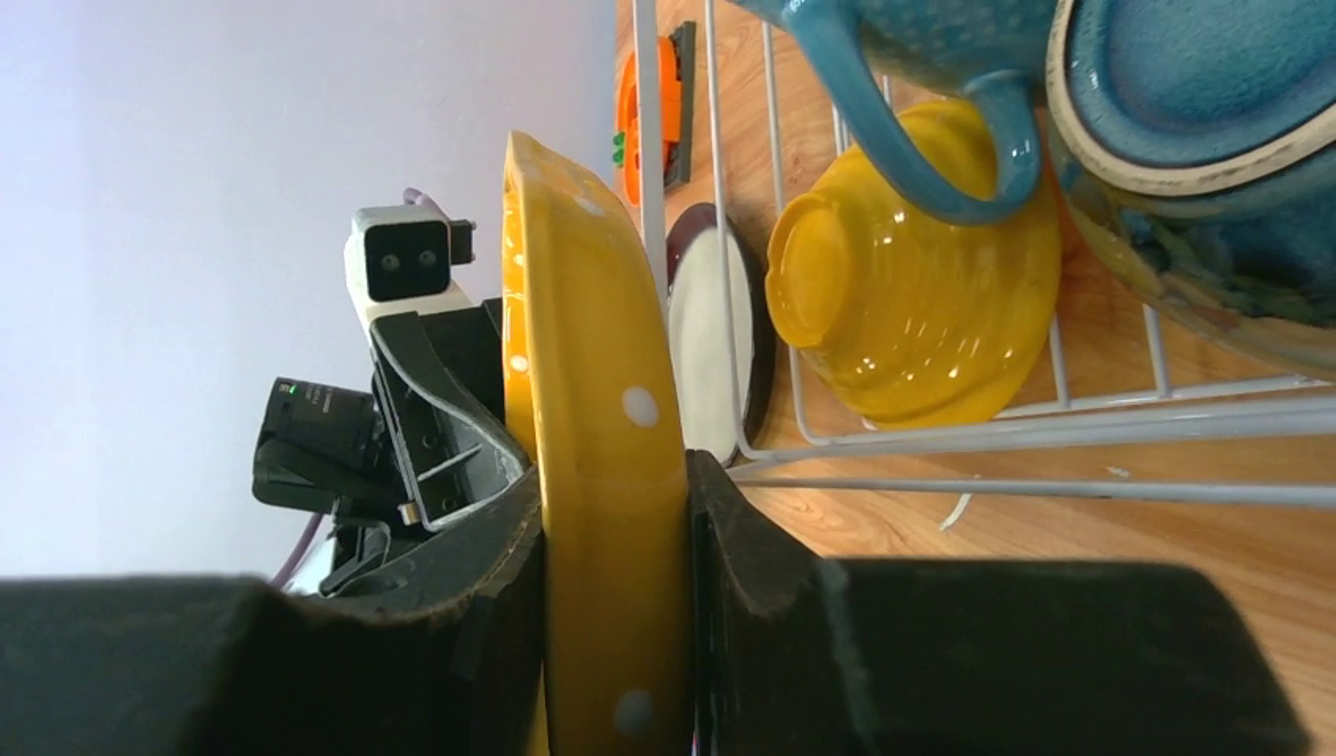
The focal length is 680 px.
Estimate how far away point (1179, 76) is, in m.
0.106
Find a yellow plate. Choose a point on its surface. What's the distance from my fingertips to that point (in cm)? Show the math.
Where the fingertips would meet: at (634, 456), depth ≈ 14.9 cm
Yellow plate: at (586, 342), depth ≈ 10.6 cm
Forward = object depth − fingertip depth = 10.6 − 14.9 = -4.3 cm
Right of the fingertips ≈ -0.6 cm
Down from the fingertips ≈ -2.3 cm
Total distance = √(forward² + right² + down²) = √((-4.3)² + (-0.6)² + (-2.3)²) = 4.9 cm
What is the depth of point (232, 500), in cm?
71.6
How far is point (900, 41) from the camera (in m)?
0.173
